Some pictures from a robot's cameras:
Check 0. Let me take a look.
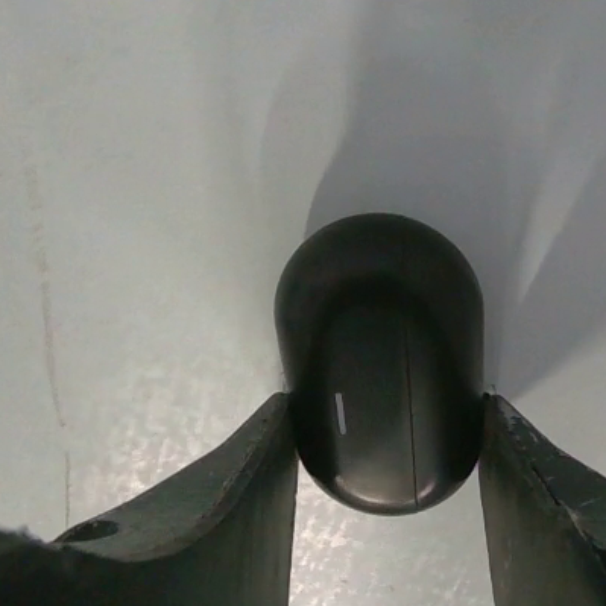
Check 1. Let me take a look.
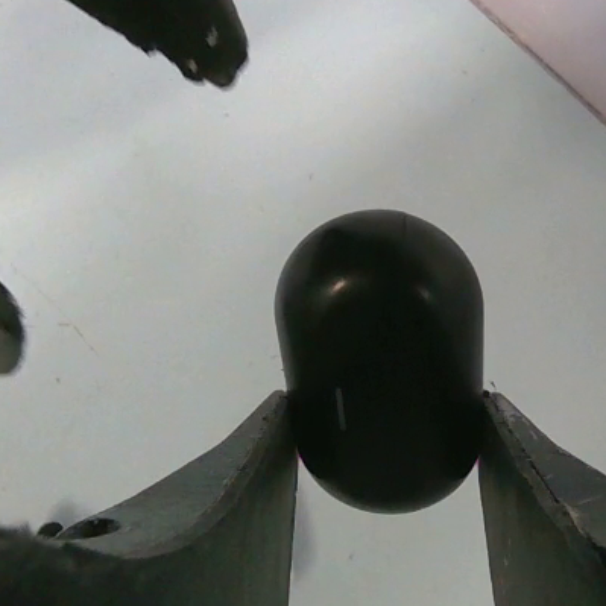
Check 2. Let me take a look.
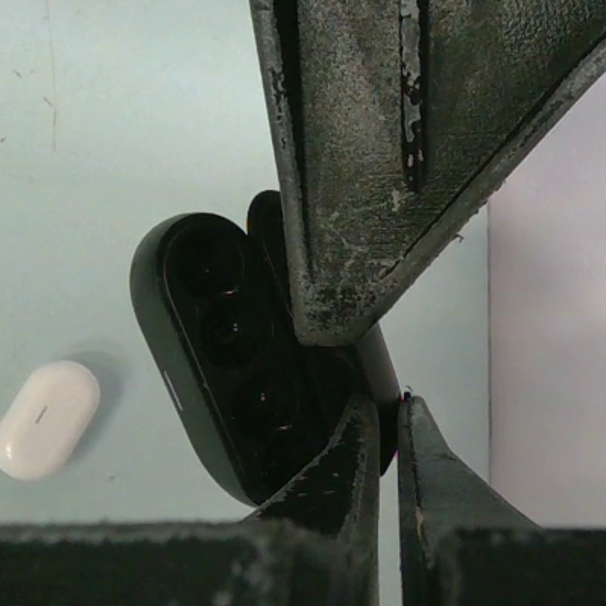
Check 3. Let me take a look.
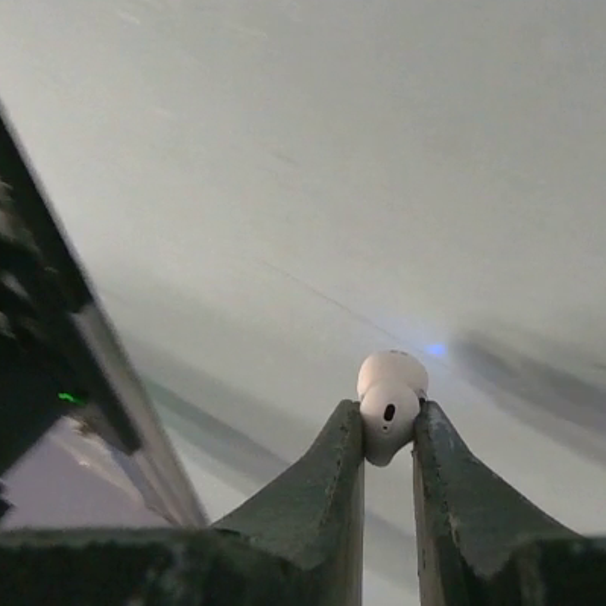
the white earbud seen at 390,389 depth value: 13.8 cm.
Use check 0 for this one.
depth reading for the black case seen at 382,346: 11.7 cm.
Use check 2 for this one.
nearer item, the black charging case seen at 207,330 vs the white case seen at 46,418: The black charging case.
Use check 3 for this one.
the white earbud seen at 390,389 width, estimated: 1.2 cm.
